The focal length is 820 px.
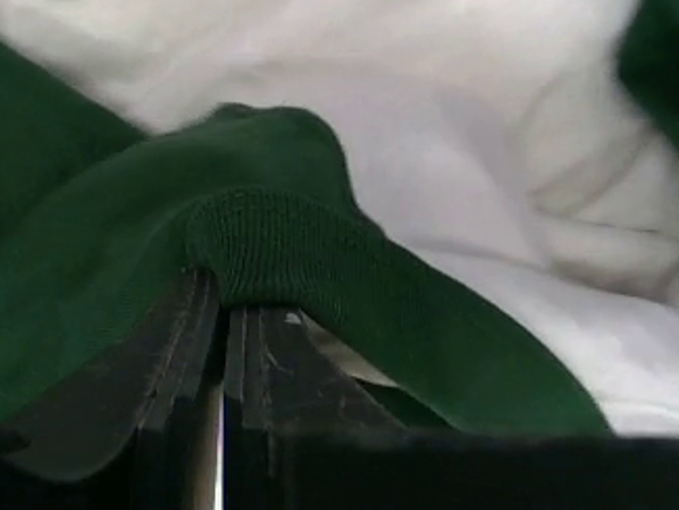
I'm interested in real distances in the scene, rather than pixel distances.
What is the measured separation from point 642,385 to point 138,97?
0.18 meters

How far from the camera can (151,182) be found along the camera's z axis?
0.22 m

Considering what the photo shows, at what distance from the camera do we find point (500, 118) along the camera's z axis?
258 mm

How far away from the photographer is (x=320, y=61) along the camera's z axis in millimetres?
249

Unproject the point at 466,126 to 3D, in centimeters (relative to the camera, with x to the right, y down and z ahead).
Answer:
(3.8, -4.0, 25.2)

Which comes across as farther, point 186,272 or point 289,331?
point 186,272

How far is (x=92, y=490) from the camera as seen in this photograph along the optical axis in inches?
2.37

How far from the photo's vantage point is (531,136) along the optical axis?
0.26 m

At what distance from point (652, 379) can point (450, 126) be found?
9.6 cm

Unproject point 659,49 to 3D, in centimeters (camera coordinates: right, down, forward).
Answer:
(9.6, -6.3, 25.3)

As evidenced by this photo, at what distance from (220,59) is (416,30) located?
2.40 inches

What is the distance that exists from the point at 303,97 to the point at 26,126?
0.276 feet

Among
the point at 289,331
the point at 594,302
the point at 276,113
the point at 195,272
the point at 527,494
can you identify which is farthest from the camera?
the point at 594,302

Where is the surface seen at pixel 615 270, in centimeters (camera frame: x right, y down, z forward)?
(9.0, 0.5, 27.9)

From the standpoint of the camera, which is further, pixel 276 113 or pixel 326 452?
pixel 276 113

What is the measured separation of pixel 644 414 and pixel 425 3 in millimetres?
139

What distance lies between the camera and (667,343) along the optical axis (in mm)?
260

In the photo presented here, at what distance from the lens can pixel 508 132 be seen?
10.23 inches

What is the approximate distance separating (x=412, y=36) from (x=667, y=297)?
12.3 cm

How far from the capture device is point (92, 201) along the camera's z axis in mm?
231

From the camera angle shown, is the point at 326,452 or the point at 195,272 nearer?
the point at 326,452

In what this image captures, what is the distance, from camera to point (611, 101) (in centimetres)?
26.3

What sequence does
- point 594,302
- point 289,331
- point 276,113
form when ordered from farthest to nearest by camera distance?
point 594,302
point 276,113
point 289,331
